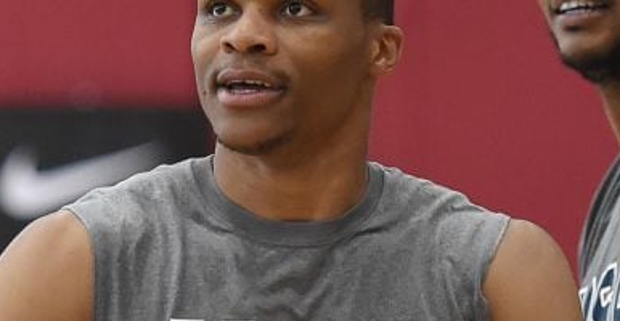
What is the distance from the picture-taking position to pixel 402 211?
589 centimetres

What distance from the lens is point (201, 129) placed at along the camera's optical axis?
15.7 metres

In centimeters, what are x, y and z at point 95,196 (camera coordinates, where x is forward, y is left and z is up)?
(580, 28, -5)

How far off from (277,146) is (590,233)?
1.86 metres

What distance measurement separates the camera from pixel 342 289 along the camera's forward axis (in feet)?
18.7

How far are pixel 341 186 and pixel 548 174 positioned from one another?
10.1 meters

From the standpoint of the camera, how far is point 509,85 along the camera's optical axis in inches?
628

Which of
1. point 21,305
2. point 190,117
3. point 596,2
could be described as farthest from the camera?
point 190,117

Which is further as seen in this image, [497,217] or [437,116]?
[437,116]

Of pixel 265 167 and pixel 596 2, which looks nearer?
pixel 265 167

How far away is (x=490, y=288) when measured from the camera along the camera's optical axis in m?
5.72

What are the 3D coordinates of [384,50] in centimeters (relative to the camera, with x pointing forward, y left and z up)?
(598, -10, 15)

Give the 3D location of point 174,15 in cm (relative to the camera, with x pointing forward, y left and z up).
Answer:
(1569, 48, 51)

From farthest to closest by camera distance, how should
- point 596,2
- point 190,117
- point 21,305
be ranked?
point 190,117 → point 596,2 → point 21,305

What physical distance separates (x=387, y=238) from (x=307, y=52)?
30cm

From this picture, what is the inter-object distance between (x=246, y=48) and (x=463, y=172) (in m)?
10.4

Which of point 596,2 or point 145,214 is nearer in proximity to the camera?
point 145,214

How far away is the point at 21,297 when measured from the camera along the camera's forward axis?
5.46m

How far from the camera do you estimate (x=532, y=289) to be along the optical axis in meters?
5.73

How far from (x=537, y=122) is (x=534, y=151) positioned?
0.35 feet

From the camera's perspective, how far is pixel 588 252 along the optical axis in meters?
7.43

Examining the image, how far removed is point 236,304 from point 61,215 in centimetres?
25

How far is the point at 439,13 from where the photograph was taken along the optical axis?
15.9 meters
